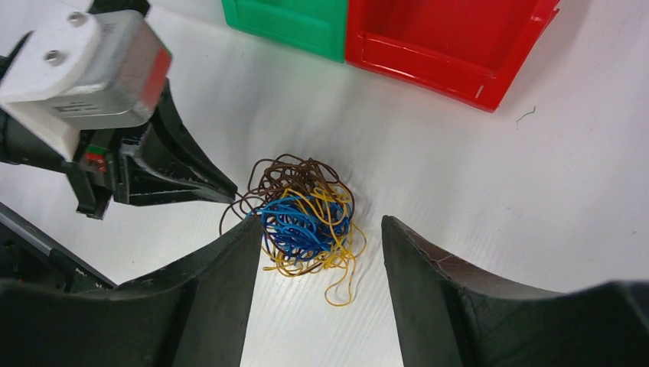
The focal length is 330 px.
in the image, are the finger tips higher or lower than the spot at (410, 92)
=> lower
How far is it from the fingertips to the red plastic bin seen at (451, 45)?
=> roughly 0.205 metres
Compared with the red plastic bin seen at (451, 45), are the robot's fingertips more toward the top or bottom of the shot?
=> bottom
